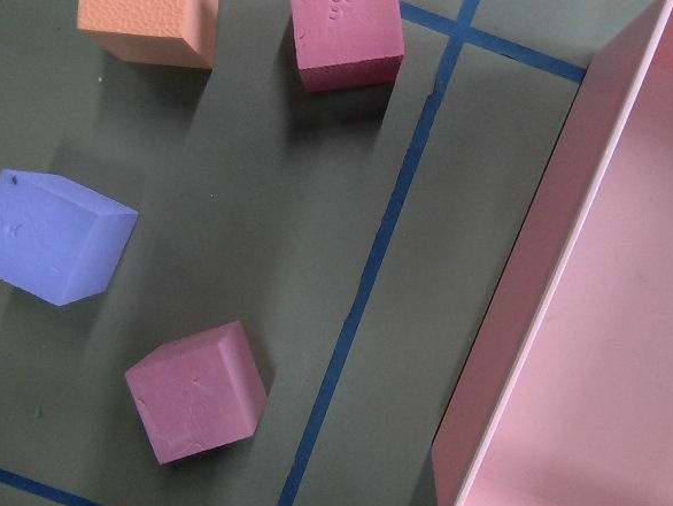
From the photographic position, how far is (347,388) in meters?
0.368

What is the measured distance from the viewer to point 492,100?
350mm

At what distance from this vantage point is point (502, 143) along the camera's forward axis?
1.153ft

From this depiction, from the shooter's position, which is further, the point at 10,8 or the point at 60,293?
the point at 10,8

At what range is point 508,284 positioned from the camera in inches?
13.08

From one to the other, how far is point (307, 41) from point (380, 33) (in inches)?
1.61

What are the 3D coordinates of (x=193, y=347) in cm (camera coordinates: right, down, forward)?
(-8.6, 5.7, 32.2)

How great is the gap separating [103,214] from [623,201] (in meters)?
0.329

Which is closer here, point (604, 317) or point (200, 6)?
point (200, 6)

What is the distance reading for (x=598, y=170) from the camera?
10.04 inches

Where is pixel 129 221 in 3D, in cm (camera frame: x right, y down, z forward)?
(-13.6, -2.1, 35.2)

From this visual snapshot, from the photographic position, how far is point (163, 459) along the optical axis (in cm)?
31.6

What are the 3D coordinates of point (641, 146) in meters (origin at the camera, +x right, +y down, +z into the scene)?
(0.202, -0.071, 0.348)

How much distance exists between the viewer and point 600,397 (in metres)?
0.362

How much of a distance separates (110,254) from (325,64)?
183 mm

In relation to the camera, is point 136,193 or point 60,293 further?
point 136,193

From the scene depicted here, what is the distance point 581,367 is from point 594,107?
0.572 ft

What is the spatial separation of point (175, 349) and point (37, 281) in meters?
0.088

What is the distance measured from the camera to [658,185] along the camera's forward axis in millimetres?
350

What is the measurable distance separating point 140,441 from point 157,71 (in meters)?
0.253

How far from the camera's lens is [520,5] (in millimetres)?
344
